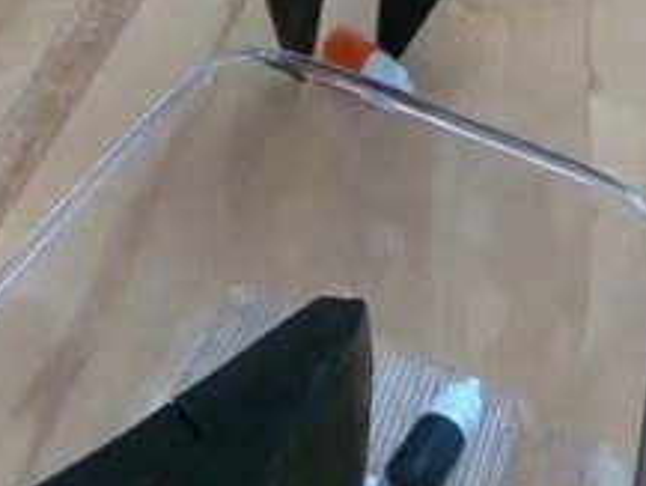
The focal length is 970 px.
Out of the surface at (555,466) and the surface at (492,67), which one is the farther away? surface at (492,67)
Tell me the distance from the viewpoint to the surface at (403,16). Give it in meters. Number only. 0.421
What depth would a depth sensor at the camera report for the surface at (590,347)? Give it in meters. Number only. 0.365
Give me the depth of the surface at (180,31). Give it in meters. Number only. 0.455
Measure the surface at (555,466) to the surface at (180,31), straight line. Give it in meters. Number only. 0.261
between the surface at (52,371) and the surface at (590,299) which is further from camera surface at (590,299)
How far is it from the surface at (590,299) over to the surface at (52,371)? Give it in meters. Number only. 0.201
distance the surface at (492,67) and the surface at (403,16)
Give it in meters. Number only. 0.077
